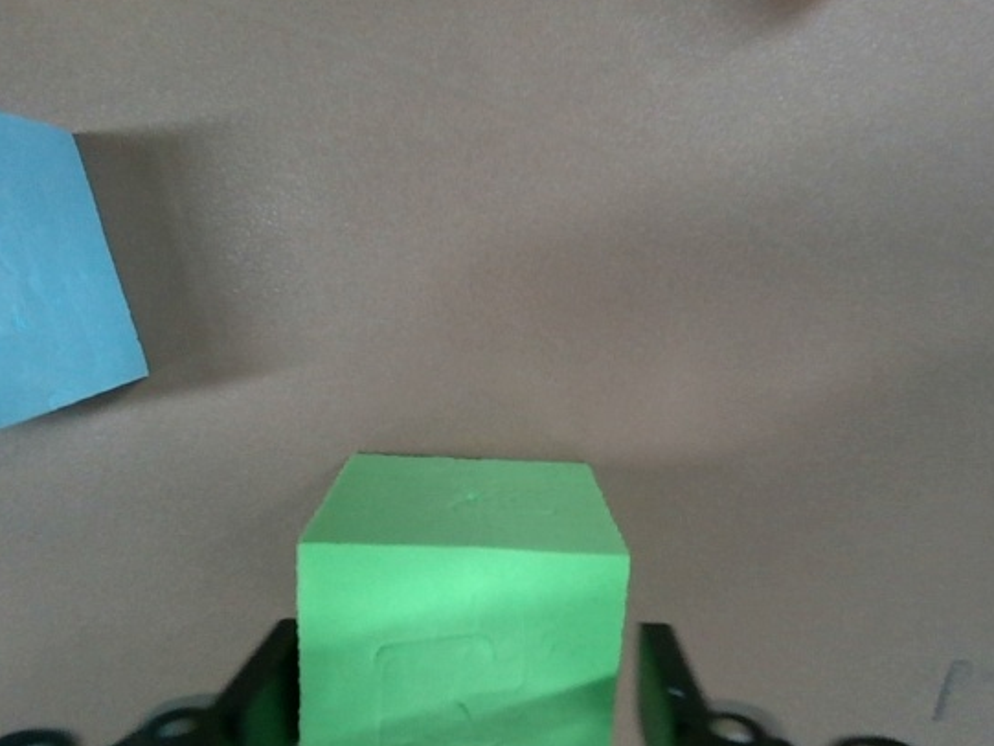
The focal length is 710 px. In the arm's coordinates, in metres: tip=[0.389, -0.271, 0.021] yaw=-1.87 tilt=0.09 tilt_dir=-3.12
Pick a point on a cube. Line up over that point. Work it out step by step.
Cube: at (28, 326)
Spot straight below the gripper: (473, 676)
Offset right in the image: about -0.081 m
Offset up in the image: about 0.084 m
Image right, in the arm's axes = (cos(yaw), sin(yaw)) = (cos(-1.87), sin(-1.87)) = (-0.295, -0.956)
Image up, in the arm's axes = (-sin(yaw), cos(yaw)) = (0.956, -0.295)
Move = offset right * image right + offset up * image up = -0.081 * (-0.295, -0.956) + 0.084 * (0.956, -0.295) = (0.104, 0.053) m
New position = tip + move = (0.389, -0.271) + (0.104, 0.053) = (0.493, -0.218) m
Length of the move = sqrt(0.104^2 + 0.053^2) = 0.117 m
Lined up already (within 0.02 m)? 0.117 >= 0.02, so no
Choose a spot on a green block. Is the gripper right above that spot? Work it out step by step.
Green block: at (462, 596)
Spot straight below the gripper: (473, 676)
Offset right in the image: about 0.000 m
Offset up in the image: about 0.034 m
Image right, in the arm's axes = (cos(yaw), sin(yaw)) = (cos(-1.87), sin(-1.87)) = (-0.295, -0.956)
Image up, in the arm's axes = (-sin(yaw), cos(yaw)) = (0.956, -0.295)
Move = offset right * image right + offset up * image up = 0.000 * (-0.295, -0.956) + 0.034 * (0.956, -0.295) = (0.033, -0.010) m
New position = tip + move = (0.389, -0.271) + (0.033, -0.010) = (0.422, -0.281) m
Length of the move = sqrt(0.033^2 + (-0.010)^2) = 0.034 m
Lined up (within 0.02 m)? 0.034 >= 0.02, so no
